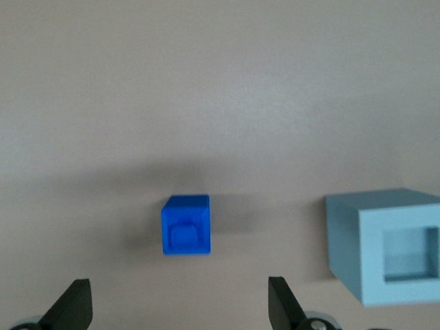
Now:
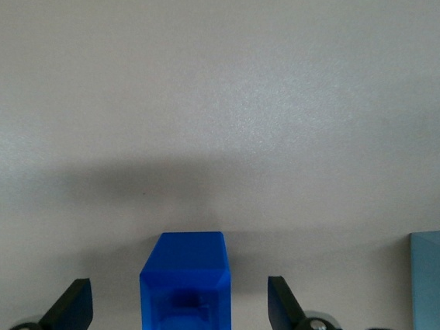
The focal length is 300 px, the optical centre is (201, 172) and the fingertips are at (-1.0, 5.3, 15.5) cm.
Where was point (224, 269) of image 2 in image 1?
[206, 208]
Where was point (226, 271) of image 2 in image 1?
[207, 208]
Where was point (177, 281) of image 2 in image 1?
[179, 212]
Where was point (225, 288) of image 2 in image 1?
[206, 217]
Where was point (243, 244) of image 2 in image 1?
[221, 202]
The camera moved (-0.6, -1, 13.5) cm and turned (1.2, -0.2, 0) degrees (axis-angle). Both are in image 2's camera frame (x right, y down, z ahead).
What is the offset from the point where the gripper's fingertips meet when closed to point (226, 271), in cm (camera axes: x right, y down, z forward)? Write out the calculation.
Same point in image 1: (207, 208)
Lens distortion: small
With the camera's turn undone = (207, 208) rotated by (-1.2, 0.2, 0) degrees = (208, 214)
Parallax in y = 214 - 271 = -57 px
Pixels from centre = 214 - 172 = 42 px
Depth = (focal length * move down - pixels from centre * move ahead) / parallax = (300 * (-1) - 42 * 13.5) / (-57) = (-300 - 567) / (-57) = -867 / (-57) = 15.2 cm
Right of the camera = (x - centre x) * depth / focal length = (226 - 201) * 15.2 / 300 = 1.3 cm
Down from the camera = (y - centre y) * depth / focal length = (271 - 172) * 15.2 / 300 = 5.0 cm
Offset = (right, down, depth) - fingertips = (1.3, 5.0, 15.2) - (-1.0, 5.3, 15.5) = (2.3, -0.3, -0.3) cm
Would closing now pinch that exact spot? maybe
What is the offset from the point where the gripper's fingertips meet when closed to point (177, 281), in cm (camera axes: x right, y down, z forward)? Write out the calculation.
Same point in image 1: (179, 212)
Lens distortion: small
With the camera's turn undone = (179, 212) rotated by (-1.2, 0.2, 0) degrees = (180, 218)
Parallax in y = 218 - 281 = -63 px
Pixels from centre = 218 - 172 = 46 px
Depth = (focal length * move down - pixels from centre * move ahead) / parallax = (300 * (-1) - 46 * 13.5) / (-63) = (-300 - 621) / (-63) = -921 / (-63) = 14.6 cm
Right of the camera = (x - centre x) * depth / focal length = (177 - 201) * 14.6 / 300 = -1.2 cm
Down from the camera = (y - centre y) * depth / focal length = (281 - 172) * 14.6 / 300 = 5.3 cm
Offset = (right, down, depth) - fingertips = (-1.2, 5.3, 14.6) - (-1.0, 5.3, 15.5) = (-0.2, 0.0, -0.9) cm
Would closing now pinch that exact spot? yes
